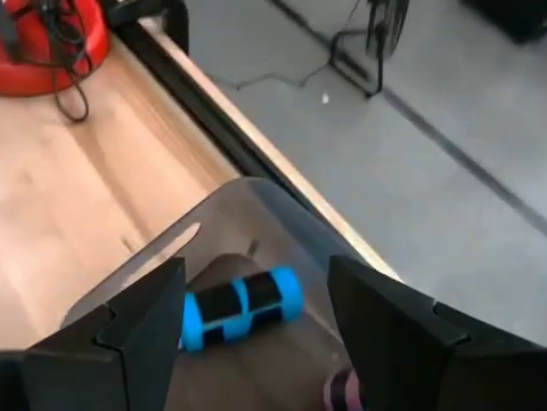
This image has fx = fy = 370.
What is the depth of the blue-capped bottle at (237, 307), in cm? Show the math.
Physical size: about 3.4 cm
Edge pixels: (230, 281), (245, 336)
Size in pixels = sqrt((245 - 230)^2 + (336 - 281)^2) = 57 px
Depth = focal length * physical size / size in pixels = 370 * 3.4 / 57 = 22.1 cm
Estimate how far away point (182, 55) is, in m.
0.364
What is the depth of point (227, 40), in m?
1.695
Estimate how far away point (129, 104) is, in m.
0.334
